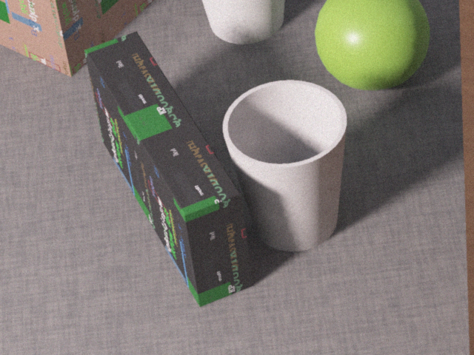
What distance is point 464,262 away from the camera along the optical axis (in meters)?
1.37

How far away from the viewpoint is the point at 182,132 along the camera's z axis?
135.5 cm

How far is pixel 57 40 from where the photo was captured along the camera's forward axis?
150.9 cm

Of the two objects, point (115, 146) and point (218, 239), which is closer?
point (218, 239)

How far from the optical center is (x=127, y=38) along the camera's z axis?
4.665 ft

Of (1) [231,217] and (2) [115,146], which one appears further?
(2) [115,146]

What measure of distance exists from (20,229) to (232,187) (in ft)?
0.60

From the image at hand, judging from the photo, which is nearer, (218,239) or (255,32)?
(218,239)

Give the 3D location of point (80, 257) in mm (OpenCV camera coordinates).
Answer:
(-103, 52, 1408)

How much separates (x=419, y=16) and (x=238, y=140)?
17.1 centimetres

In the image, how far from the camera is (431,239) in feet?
4.56

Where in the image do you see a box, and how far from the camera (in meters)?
[170,168], 1.333 meters

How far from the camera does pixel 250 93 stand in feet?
4.49

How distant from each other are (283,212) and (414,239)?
9.3 cm

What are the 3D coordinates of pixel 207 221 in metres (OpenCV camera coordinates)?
(-0.018, 0.027, 1.317)

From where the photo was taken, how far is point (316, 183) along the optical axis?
1.34 m

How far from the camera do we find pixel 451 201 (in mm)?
1410

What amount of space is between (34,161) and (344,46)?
0.746 feet
